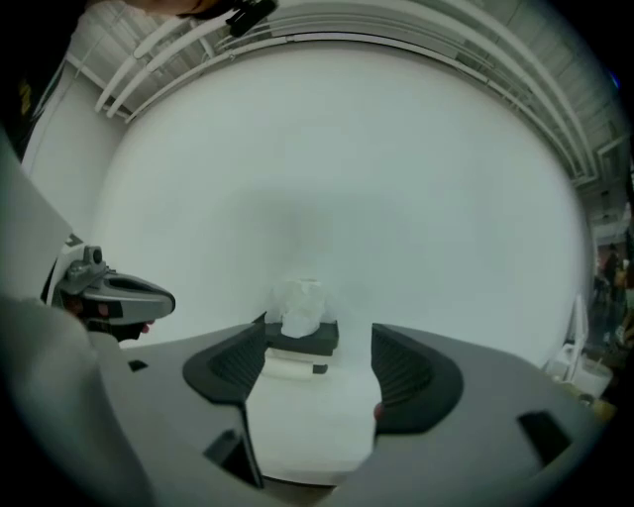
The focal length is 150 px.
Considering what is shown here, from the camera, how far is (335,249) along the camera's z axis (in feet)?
1.106

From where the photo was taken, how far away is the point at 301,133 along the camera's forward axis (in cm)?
37.0

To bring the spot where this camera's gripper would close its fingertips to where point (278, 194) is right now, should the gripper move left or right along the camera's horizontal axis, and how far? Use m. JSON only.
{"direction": "left", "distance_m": 0.091}

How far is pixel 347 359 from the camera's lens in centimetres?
31.5

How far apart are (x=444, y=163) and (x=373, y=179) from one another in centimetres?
25.4

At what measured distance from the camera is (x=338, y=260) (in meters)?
0.334

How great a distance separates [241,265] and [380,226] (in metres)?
0.355

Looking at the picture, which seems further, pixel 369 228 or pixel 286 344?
pixel 369 228

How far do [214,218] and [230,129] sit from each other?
34.6 centimetres

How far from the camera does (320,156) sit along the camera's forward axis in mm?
358

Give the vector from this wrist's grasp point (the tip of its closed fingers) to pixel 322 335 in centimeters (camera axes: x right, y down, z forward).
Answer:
(1.6, 10.3, 15.4)

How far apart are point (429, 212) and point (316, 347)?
406 mm

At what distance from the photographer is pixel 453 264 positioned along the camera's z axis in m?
0.309

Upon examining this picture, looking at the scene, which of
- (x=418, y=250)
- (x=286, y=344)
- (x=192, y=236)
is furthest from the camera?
(x=192, y=236)

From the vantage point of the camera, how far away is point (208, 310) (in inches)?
13.93

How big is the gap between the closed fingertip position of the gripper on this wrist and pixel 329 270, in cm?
23.1

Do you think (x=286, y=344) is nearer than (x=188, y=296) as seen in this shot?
Yes

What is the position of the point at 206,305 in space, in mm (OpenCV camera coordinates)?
(-315, 151, 355)

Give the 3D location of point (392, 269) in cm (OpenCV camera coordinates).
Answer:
(17.4, 4.0, 32.3)

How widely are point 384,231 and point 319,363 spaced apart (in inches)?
14.14

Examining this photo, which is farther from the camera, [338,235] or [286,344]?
[338,235]

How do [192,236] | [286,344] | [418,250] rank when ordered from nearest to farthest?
[286,344], [418,250], [192,236]

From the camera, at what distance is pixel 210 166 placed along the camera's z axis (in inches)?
15.37

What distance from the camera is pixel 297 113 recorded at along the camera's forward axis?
1.245 feet

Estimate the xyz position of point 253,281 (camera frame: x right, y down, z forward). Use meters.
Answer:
(-0.158, 0.072, 0.348)

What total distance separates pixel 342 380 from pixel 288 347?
20.6 cm

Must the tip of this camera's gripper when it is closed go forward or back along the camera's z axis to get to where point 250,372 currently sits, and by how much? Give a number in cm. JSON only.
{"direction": "back", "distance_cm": 4.1}
